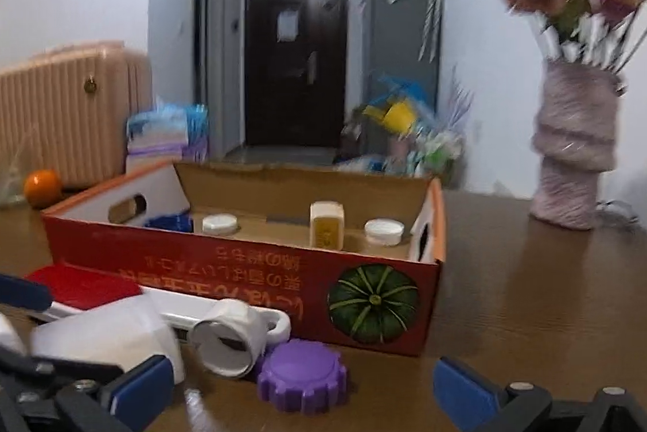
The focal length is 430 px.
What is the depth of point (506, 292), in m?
0.361
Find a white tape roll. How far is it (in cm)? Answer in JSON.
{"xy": [230, 334], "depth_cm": 25.1}
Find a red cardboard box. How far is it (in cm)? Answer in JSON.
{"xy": [247, 270], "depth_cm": 28.2}
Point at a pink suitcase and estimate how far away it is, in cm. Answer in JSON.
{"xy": [69, 110], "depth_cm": 56.7}
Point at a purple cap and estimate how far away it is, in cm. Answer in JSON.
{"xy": [301, 377], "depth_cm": 23.2}
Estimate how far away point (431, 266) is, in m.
0.247
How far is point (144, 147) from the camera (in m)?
0.598
